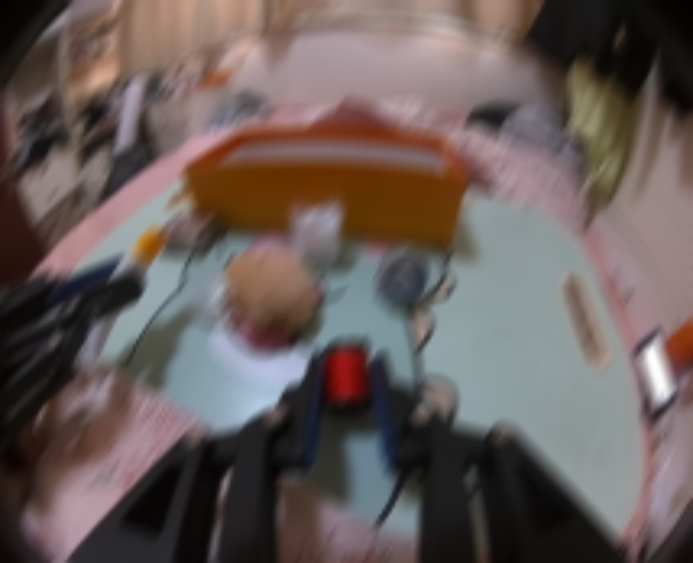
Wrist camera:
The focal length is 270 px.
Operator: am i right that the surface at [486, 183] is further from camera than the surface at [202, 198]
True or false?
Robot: True.
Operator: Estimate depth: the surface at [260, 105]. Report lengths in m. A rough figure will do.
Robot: 1.20 meters.
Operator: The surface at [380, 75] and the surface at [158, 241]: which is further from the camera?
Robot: The surface at [380, 75].
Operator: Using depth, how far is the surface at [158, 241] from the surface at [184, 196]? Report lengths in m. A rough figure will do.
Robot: 0.24 meters.
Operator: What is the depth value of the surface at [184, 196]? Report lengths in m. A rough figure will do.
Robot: 0.31 meters.
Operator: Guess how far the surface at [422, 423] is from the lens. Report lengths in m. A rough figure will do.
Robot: 0.07 meters.
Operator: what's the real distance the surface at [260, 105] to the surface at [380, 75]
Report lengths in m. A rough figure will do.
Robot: 0.71 meters.
